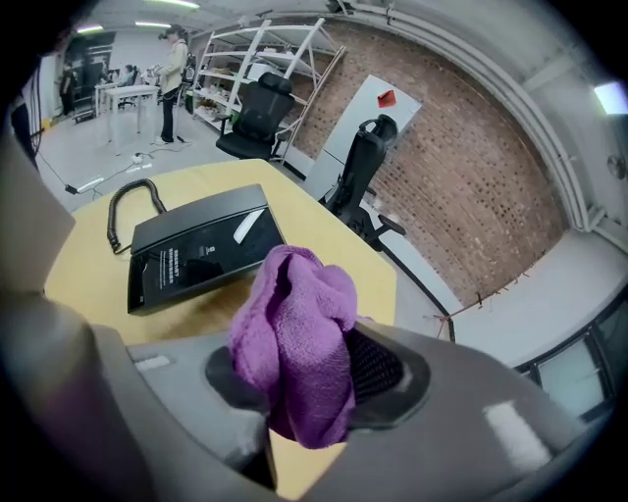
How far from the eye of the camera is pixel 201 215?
0.142m

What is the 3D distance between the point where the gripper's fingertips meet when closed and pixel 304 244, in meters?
0.206

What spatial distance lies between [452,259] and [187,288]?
2335 mm

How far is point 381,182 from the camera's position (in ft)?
5.392

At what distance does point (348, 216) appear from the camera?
0.864 metres

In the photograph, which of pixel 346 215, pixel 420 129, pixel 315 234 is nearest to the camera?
pixel 315 234

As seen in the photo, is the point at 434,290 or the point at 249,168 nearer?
the point at 249,168

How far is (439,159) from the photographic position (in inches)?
46.66

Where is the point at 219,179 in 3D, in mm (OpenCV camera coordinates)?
(-224, -156, 285)

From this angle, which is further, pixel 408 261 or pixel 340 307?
pixel 408 261

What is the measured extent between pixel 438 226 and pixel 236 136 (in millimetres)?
2410

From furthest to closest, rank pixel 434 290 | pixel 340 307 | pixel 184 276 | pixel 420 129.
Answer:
pixel 434 290 > pixel 420 129 > pixel 184 276 > pixel 340 307

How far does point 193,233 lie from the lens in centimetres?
13.0

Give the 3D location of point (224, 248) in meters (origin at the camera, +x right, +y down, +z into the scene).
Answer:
(-0.090, 0.000, 0.129)

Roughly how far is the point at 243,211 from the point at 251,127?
1.668 meters

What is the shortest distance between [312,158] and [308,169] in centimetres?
16.8

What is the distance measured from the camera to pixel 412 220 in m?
1.626

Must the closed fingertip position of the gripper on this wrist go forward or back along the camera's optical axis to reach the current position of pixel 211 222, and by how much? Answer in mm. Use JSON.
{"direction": "forward", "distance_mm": 33}

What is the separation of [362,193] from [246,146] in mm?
1123

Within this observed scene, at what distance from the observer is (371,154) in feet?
2.013

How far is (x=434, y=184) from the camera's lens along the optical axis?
4.369 ft

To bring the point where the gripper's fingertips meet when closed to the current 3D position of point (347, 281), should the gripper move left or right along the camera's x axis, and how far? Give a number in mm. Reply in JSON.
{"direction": "right", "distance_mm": 28}

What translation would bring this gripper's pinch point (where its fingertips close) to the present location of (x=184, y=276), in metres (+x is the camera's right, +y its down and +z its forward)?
(-0.116, -0.027, 0.002)

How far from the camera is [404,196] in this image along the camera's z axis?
1567mm

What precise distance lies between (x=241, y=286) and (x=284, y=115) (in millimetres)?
1713

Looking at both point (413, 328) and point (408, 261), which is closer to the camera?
point (413, 328)

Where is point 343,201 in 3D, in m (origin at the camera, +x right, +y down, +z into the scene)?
(0.175, -0.306, 0.933)
